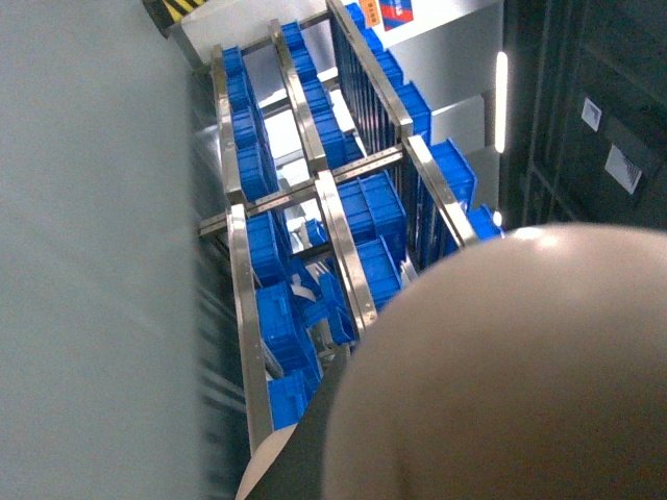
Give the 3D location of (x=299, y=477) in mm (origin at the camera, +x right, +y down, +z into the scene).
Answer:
(-9, 45, 84)

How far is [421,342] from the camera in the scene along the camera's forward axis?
0.066 meters

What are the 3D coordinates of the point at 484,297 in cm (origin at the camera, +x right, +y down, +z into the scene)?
(2.2, 0.6, 6.5)

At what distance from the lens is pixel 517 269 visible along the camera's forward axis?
0.219ft

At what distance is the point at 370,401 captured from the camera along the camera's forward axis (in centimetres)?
6.9

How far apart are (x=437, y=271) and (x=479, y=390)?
0.024 metres

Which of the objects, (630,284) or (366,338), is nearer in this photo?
(630,284)

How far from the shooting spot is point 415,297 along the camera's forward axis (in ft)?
0.241

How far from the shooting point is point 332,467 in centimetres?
7.2

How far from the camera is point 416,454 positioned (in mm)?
61

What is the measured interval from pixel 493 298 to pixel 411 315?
14 millimetres

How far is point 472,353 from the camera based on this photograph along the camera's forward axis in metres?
0.062

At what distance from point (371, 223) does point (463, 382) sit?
2.171m

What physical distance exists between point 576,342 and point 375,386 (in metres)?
0.031

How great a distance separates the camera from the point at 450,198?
214.5 cm

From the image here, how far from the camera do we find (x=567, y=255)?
66mm

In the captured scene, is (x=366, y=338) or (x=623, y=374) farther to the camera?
(x=366, y=338)

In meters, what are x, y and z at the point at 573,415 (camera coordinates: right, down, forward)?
(0.030, 0.021, 0.054)

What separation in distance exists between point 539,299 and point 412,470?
32mm
